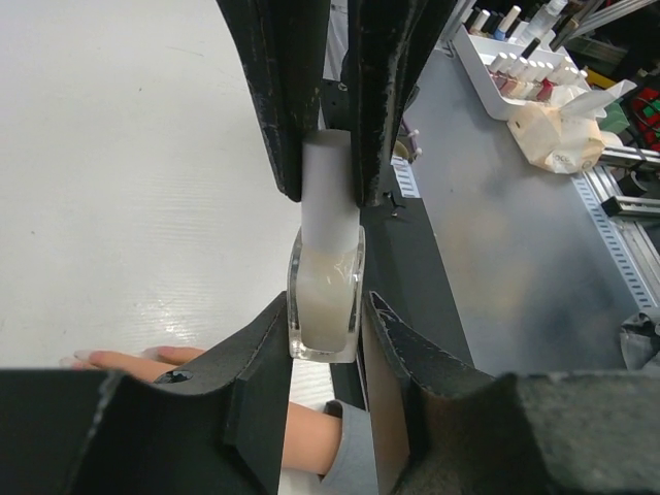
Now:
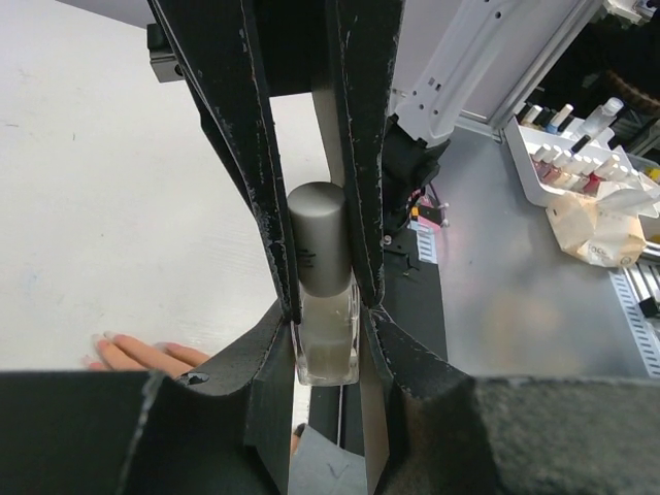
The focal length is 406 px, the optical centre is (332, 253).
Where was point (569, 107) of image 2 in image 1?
[517, 9]
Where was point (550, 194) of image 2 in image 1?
[511, 106]
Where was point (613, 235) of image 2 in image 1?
[574, 141]
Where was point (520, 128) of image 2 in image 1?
[470, 37]
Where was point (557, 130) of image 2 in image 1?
[505, 36]
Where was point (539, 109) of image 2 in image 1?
[487, 14]
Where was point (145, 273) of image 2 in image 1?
[105, 270]
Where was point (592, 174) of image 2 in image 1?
[545, 80]
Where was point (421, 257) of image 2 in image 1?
[403, 193]
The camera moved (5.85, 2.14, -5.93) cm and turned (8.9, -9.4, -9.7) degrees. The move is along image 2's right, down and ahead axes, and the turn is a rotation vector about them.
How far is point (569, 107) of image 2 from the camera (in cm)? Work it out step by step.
Match in image 1: (517, 9)
Lens distortion: small
With the camera's turn undone = (517, 9) rotated by (-8.9, 9.4, 9.7) degrees = (622, 109)
Shift in x = 622 - 569 = 53 px
Pixels from centre = 622 - 332 = 290 px
Depth = (focal length × move right - pixels from centre × move ahead) / shift = (406 × 5.85 - 290 × (-5.93)) / 53 = (2375.1 - (-1719.7)) / 53 = 4094.8 / 53 = 77.3 cm
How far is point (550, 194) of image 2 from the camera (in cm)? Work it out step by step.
Match in image 1: (511, 106)
Lens distortion: small
With the camera's turn undone = (511, 106) rotated by (-8.9, 9.4, 9.7) degrees = (607, 203)
Shift in x = 607 - 550 = 57 px
Pixels from centre = 607 - 332 = 275 px
Depth = (focal length × move right - pixels from centre × move ahead) / shift = (406 × 5.85 - 275 × (-5.93)) / 57 = (2375.1 - (-1630.75)) / 57 = 4005.85 / 57 = 70.3 cm
